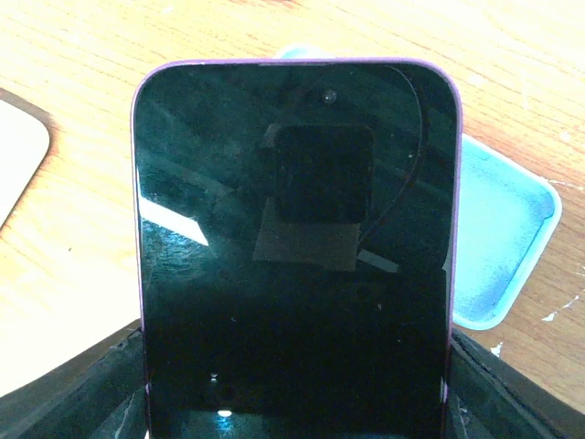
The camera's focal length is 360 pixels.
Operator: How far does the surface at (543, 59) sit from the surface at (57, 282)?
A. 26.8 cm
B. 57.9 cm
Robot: A
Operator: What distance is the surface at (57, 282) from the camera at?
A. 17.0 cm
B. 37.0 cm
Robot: A
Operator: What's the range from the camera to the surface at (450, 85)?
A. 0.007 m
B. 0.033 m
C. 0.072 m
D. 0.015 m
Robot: C
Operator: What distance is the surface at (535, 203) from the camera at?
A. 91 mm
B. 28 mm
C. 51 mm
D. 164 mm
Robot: D
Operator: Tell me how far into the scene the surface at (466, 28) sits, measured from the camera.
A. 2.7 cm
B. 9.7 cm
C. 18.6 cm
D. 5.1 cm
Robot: C
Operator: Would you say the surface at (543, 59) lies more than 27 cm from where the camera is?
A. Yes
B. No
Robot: B
